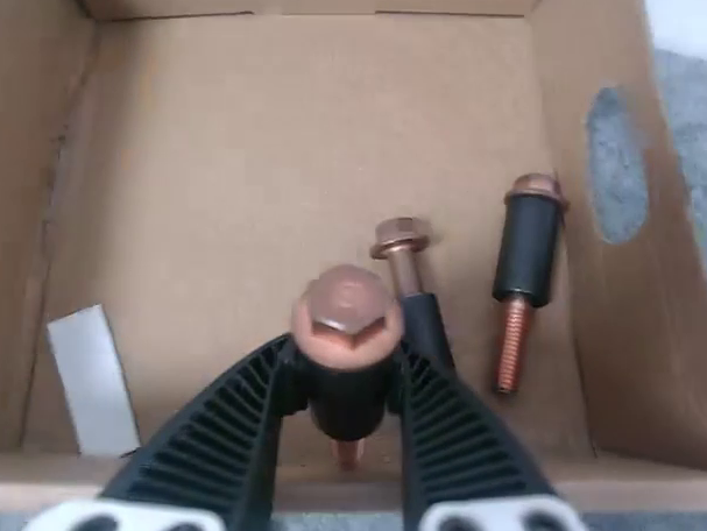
### Judge whether the spot at <228, 98> lies more than 40 cm away from the camera.
No.

### For this image, determine the depth of the spot at <592, 182>.
17.6 cm.

### Quick one: the spot at <233, 439> nearer the lens than the spot at <129, 406>?
Yes.

### Need depth of the spot at <626, 360> from the camera.
14.9 cm.

### Which is the closer of the two, the spot at <640, 441> or the spot at <186, 7>?
The spot at <640, 441>.

### Kindly provide the distance between the spot at <592, 182> and the spot at <640, 441>.
8.3 cm.

### what's the real distance the spot at <186, 7> to the spot at <626, 360>
21.0 cm.

